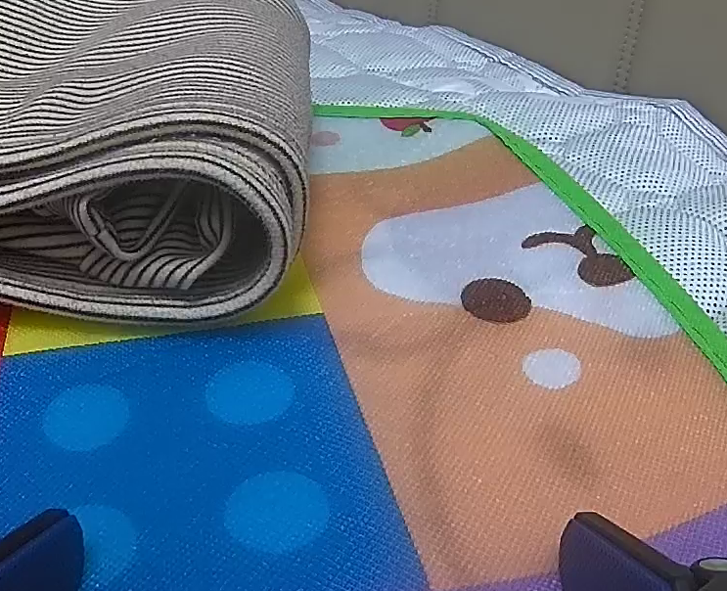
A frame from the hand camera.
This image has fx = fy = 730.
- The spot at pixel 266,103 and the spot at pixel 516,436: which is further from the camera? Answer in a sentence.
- The spot at pixel 266,103 is the more distant one.
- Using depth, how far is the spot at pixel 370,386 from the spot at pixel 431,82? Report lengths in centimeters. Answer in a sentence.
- It's about 28.0 centimeters.
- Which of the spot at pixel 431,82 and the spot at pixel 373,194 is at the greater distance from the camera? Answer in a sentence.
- It would be the spot at pixel 431,82.
